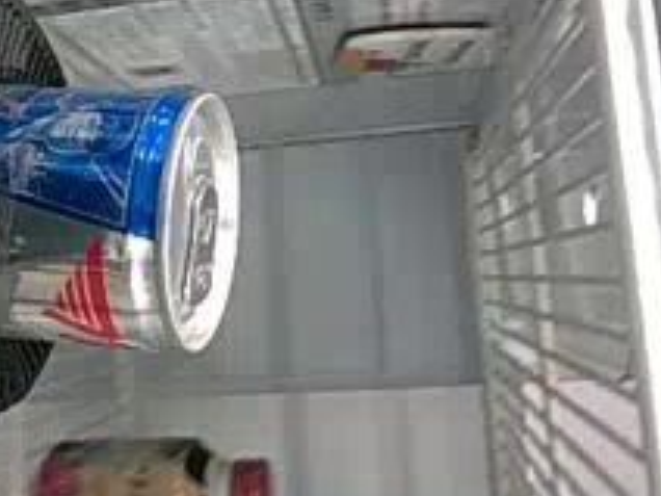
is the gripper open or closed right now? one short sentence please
it's closed around a drink can.
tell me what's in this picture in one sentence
a blue and silver drink can is held at the left, with a wire rack on the right, pale grey panels behind, and a bottle or jar with a red cap at the bottom left.
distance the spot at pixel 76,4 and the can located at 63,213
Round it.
15cm
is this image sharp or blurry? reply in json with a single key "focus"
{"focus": "blurry"}
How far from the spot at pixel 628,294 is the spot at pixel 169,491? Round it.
27cm
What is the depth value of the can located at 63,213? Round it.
12cm
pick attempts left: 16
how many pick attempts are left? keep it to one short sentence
there are 16 pick attempts left.
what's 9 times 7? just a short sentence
9 times 7 is 63.
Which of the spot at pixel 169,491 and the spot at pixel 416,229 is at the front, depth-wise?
The spot at pixel 169,491
